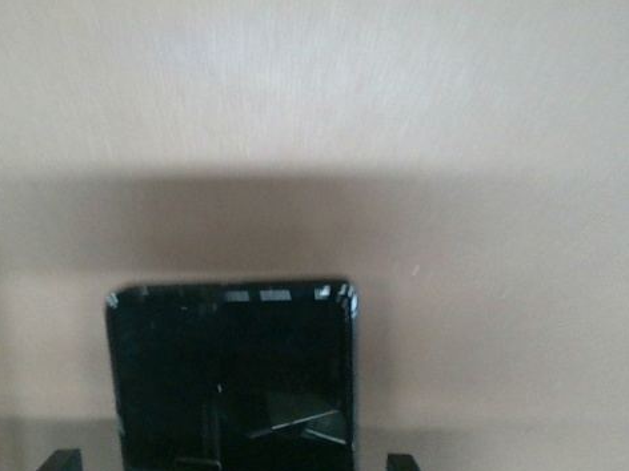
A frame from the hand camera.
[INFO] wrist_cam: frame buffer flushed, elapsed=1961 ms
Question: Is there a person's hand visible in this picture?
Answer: No

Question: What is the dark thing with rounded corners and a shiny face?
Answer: A glossy black rectangular object

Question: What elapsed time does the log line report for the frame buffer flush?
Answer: The log reports an elapsed time of 1961 ms.

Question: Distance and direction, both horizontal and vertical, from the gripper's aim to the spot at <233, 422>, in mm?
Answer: Correction is 1 mm left and 20 mm up.

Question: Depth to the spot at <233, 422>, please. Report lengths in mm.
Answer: 146 mm or so.

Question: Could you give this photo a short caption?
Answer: Glossy black object against a plain beige surface

